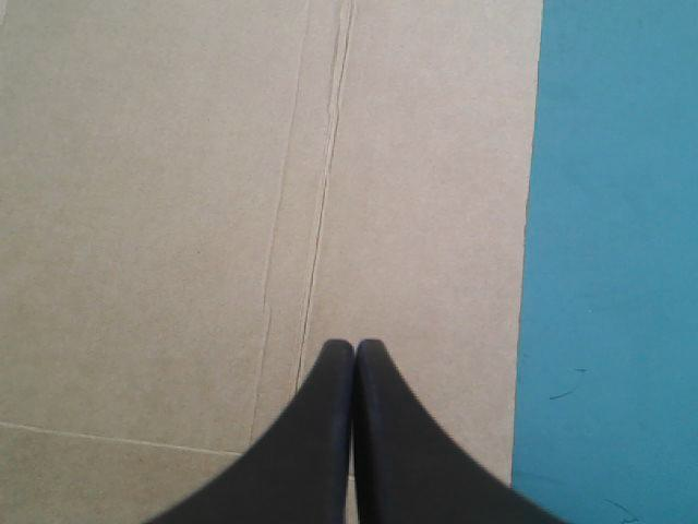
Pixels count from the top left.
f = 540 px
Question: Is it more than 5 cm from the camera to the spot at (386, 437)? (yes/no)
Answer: Yes.

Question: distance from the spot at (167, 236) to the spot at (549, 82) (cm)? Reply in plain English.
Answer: The spot at (167, 236) and the spot at (549, 82) sit about 20.5 cm from each other.

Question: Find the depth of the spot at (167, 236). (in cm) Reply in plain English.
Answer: Along the camera's viewing axis, the spot at (167, 236) is 26.2 cm out.

